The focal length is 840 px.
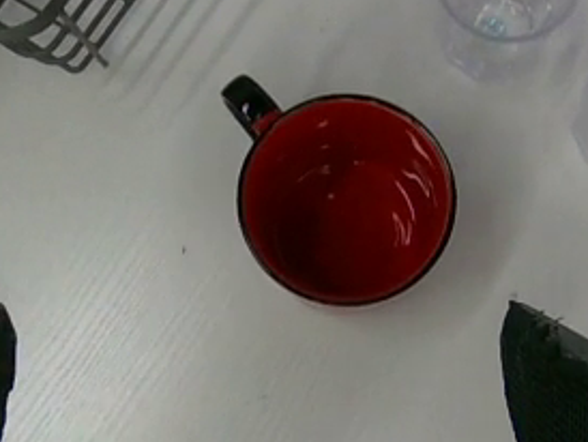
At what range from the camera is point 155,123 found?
0.441 meters

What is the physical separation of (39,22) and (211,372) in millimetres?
184

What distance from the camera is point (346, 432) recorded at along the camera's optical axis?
405mm

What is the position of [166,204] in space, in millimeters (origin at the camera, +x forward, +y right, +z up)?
(432, -66, 8)

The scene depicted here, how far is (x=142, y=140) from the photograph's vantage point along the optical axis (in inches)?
17.31

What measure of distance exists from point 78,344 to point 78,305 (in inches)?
0.77

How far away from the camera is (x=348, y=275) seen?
1.360ft

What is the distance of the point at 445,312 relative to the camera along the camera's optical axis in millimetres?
413

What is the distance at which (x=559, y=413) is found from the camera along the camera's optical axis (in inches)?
4.74

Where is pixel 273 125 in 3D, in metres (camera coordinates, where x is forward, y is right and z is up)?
(0.351, -0.009, 0.040)

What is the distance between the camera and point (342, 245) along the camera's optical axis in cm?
41.8

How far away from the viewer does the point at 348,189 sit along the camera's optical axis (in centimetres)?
42.1

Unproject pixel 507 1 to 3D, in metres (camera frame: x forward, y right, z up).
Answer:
(0.429, 0.108, 0.112)

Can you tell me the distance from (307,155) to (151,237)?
0.319 ft

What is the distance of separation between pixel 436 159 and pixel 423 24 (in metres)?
0.129

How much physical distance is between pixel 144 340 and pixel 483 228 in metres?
0.178

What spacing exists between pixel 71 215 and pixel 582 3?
288 mm

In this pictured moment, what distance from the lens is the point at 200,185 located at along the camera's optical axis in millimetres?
433
